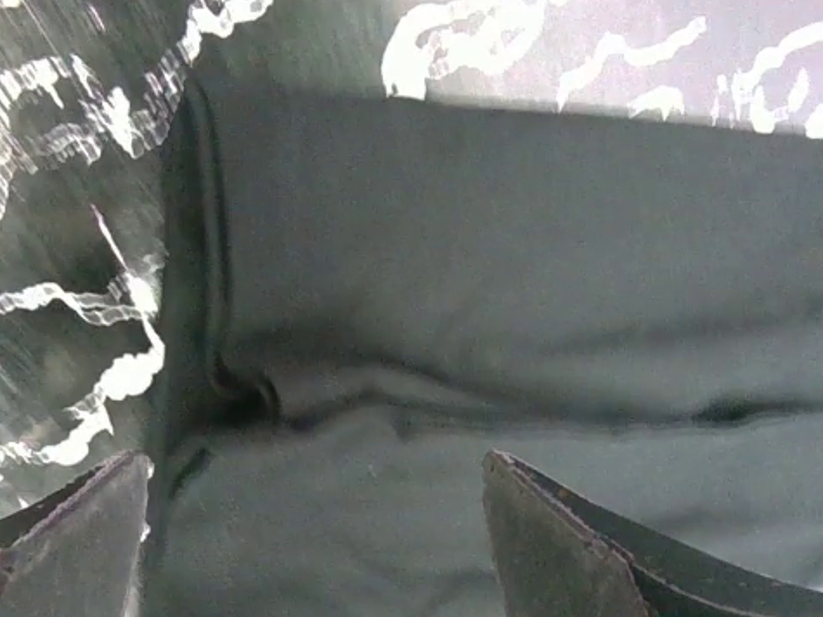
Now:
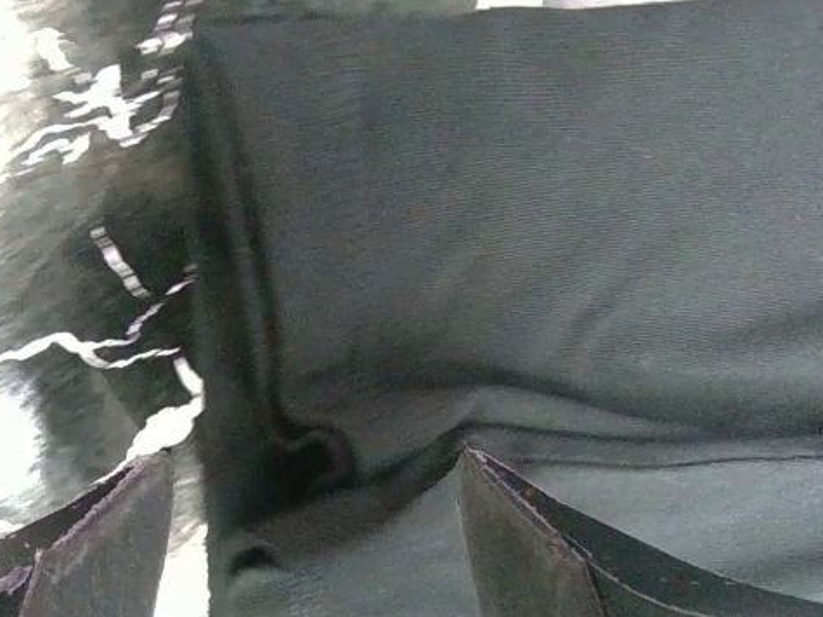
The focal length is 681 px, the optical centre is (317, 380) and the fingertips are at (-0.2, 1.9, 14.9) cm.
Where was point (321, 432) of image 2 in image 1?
[256, 388]
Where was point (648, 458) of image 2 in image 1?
[495, 429]
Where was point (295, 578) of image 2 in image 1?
[223, 507]
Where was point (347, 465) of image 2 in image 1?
[274, 415]
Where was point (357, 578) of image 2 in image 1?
[275, 512]
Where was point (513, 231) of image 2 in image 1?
[399, 252]
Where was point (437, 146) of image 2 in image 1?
[350, 185]
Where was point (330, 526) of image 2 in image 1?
[256, 464]
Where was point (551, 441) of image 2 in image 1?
[426, 410]
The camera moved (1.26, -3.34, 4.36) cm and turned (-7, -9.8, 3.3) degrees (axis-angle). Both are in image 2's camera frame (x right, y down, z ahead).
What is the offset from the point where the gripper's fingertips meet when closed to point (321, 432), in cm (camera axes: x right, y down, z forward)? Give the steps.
Match in image 1: (256, 388)
Lens distortion: small
Corrected for the turn = (256, 388) rotated by (7, 9.8, -3.3) degrees = (371, 305)
Disparity in y = 305 − 432 = -127 px
Pixels from centre = 305 − 380 = -75 px
Depth = (focal length × move down − pixels from centre × move ahead) ÷ disparity = (681 × (-3.34) − (-75) × 4.36) ÷ (-127) = (-2274.54 − (-327)) ÷ (-127) = -1947.54 ÷ (-127) = 15.3 cm
Right of the camera = (x − centre x) × depth ÷ focal length = (321 − 317) × 15.3 ÷ 681 = 0.1 cm
Down from the camera = (y − centre y) × depth ÷ focal length = (432 − 380) × 15.3 ÷ 681 = 1.2 cm
Offset = (right, down, depth) − fingertips = (0.1, 1.2, 15.3) − (-0.2, 1.9, 14.9) = (0.3, -0.7, 0.4) cm
Between the fingers? maybe
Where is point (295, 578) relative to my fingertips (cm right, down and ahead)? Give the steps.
Match in image 1: (223, 507)
Lens distortion: small
Corrected for the turn = (223, 507) rotated by (7, 9.8, -3.3) degrees = (346, 423)
Disparity in y = 423 − 578 = -155 px
Pixels from centre = 423 − 380 = 43 px
Depth = (focal length × move down − pixels from centre × move ahead) ÷ disparity = (681 × (-3.34) − 43 × 4.36) ÷ (-155) = (-2274.54 − 187.48) ÷ (-155) = -2462.02 ÷ (-155) = 15.9 cm
Right of the camera = (x − centre x) × depth ÷ focal length = (295 − 317) × 15.9 ÷ 681 = -0.5 cm
Down from the camera = (y − centre y) × depth ÷ focal length = (578 − 380) × 15.9 ÷ 681 = 4.6 cm
Offset = (right, down, depth) − fingertips = (-0.5, 4.6, 15.9) − (-0.2, 1.9, 14.9) = (-0.3, 2.7, 1.0) cm
Between the fingers? no
